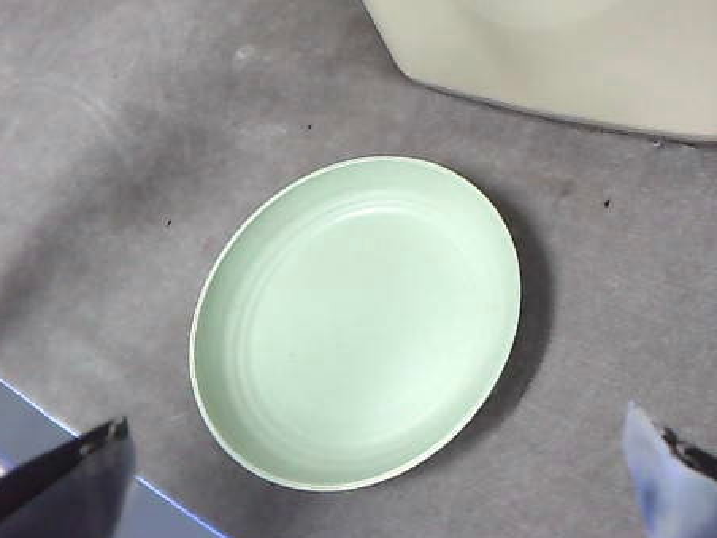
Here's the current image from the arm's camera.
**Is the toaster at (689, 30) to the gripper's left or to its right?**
Right.

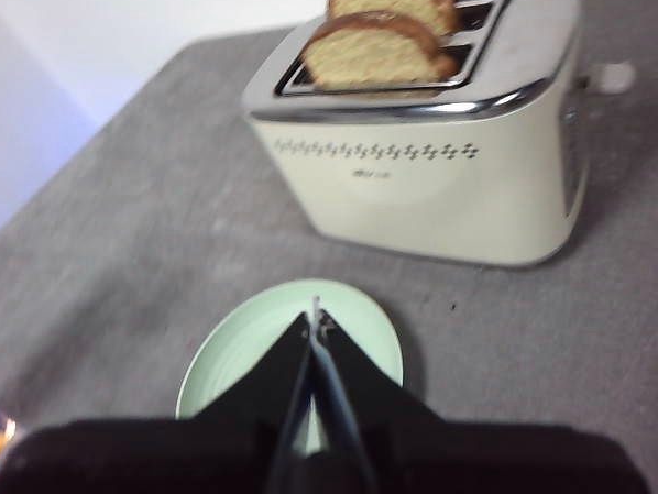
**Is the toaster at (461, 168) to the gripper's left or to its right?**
Right.

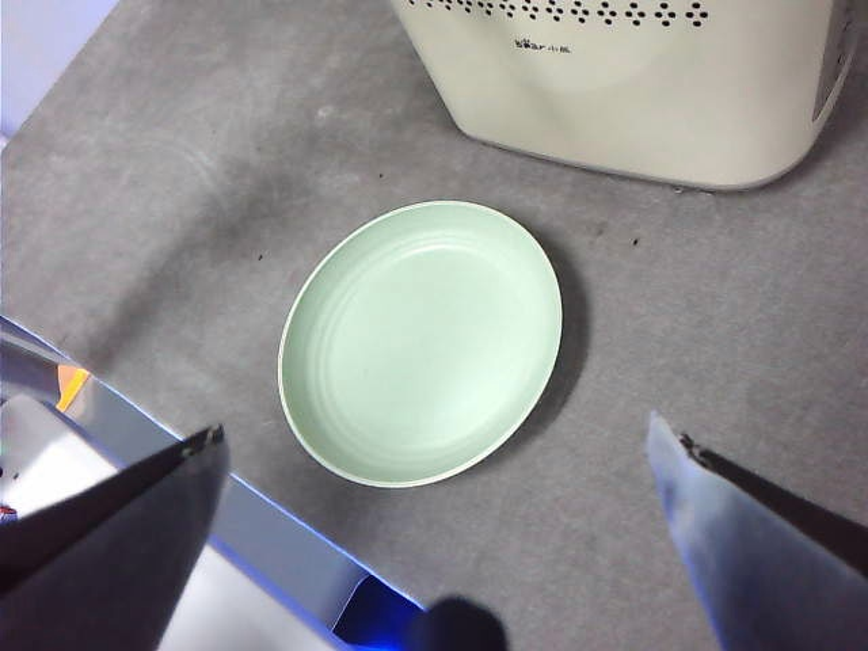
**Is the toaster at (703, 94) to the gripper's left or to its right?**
Right.

